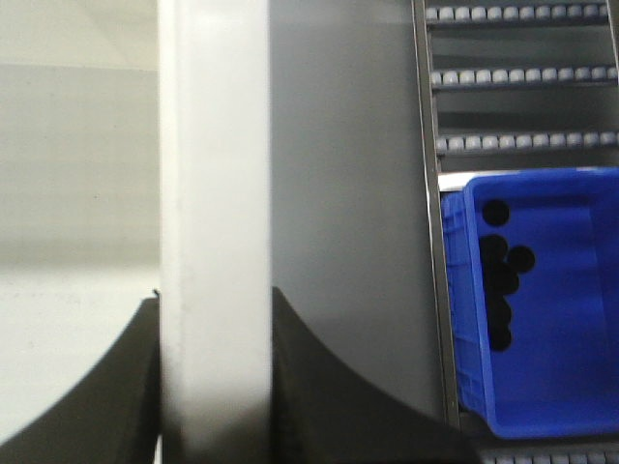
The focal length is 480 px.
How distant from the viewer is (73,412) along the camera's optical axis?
0.07 meters

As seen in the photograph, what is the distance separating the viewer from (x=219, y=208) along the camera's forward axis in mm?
83

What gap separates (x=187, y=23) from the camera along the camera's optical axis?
0.270 feet

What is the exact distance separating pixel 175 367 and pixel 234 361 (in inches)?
0.39

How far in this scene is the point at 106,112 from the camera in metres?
0.31

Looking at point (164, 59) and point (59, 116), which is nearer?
point (164, 59)

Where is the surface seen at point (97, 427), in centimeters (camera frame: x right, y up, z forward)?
(-2.8, -2.8, 6.4)

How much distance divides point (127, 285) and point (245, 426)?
0.23 m

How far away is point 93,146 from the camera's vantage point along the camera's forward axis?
295mm

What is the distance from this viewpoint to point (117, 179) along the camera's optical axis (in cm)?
30.2

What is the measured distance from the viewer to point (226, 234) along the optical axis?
0.273ft

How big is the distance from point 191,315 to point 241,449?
0.084 ft

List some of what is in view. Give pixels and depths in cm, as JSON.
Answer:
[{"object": "dark blue tote", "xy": [546, 309], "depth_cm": 87.3}]

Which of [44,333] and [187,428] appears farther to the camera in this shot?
[44,333]

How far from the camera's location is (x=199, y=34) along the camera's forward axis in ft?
0.27

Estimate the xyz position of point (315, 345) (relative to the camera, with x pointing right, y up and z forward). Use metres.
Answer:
(0.001, -0.025, 0.090)
